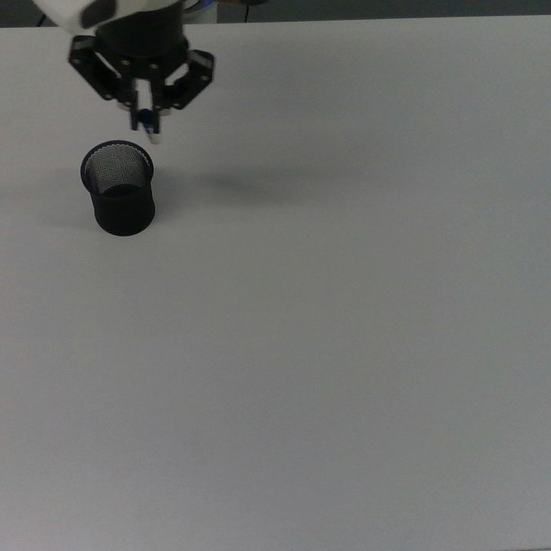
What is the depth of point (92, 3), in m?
0.493
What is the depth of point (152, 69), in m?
0.613
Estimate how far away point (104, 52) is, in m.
0.612
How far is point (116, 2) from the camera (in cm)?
50.7
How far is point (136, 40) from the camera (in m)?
0.562
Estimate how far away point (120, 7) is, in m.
0.512
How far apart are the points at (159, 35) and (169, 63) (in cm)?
5.5
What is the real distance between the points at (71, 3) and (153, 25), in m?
0.080
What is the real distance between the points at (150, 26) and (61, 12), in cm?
8.1
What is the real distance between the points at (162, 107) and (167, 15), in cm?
12.5
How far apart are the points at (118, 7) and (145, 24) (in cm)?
4.0
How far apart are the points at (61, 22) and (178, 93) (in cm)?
17.6
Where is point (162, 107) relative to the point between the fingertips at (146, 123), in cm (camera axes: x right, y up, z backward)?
2.1, 0.6, 4.3
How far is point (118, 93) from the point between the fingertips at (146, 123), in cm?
5.5
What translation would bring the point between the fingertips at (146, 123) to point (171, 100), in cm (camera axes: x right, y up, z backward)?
3.0, 1.2, 4.5
